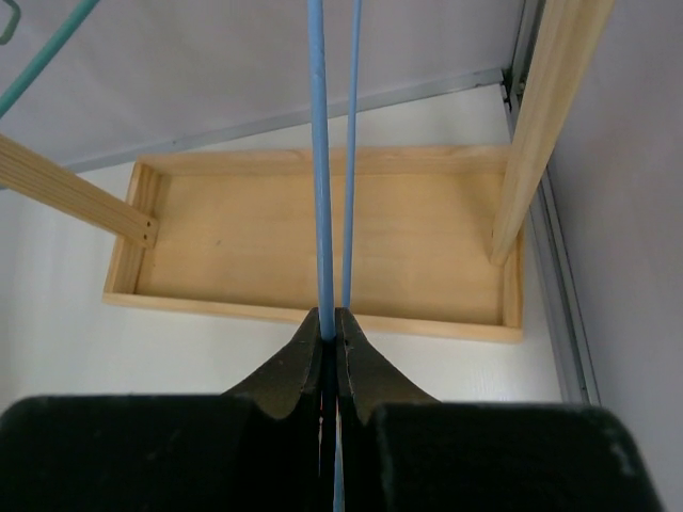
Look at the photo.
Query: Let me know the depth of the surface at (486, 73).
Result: 23.8 inches
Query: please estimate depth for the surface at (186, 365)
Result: 23.6 inches
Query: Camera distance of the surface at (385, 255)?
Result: 22.1 inches
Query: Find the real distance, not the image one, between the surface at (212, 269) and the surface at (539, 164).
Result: 18.9 inches
